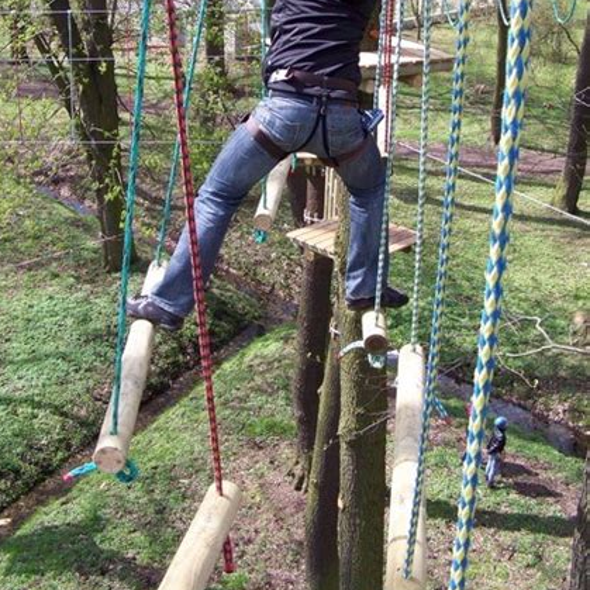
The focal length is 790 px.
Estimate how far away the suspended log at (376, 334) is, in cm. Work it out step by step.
Endpoints: (372, 309), (375, 353)
Real span ≈ 14.1 cm
Span in pixels = √((375 − 372)² + (353 − 309)²) = 44 px
Distance from the camera = focal length × real span / span in pixels = 790 × 14.1 / 44 = 253.2 cm
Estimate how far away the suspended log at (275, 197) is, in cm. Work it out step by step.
Endpoints: (288, 156), (262, 232)
Real span ≈ 36.8 cm
Span in pixels = √((288 − 262)² + (232 − 156)²) = 80 px
Distance from the camera = focal length × real span / span in pixels = 790 × 36.8 / 80 = 363.4 cm
